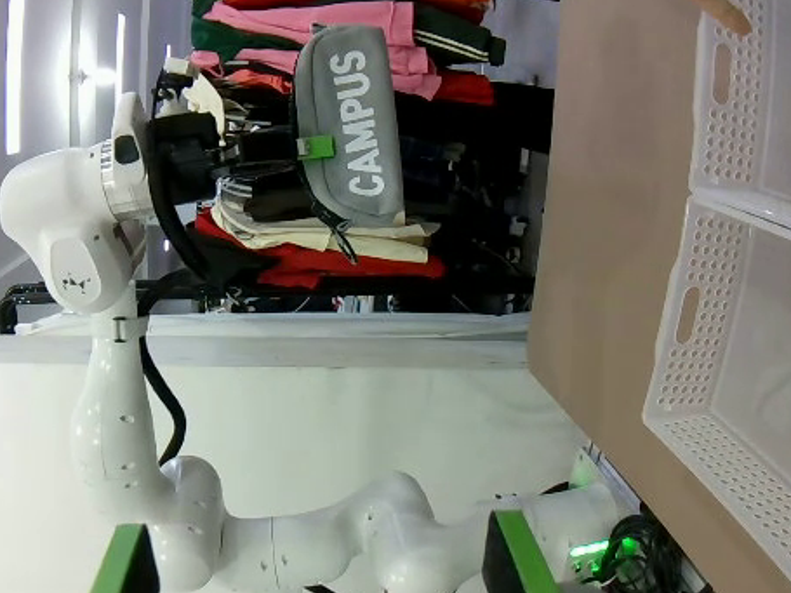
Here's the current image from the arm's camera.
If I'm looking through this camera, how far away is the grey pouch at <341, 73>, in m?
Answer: About 0.589 m from the camera.
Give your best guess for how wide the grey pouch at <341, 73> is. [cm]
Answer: roughly 9.7 cm
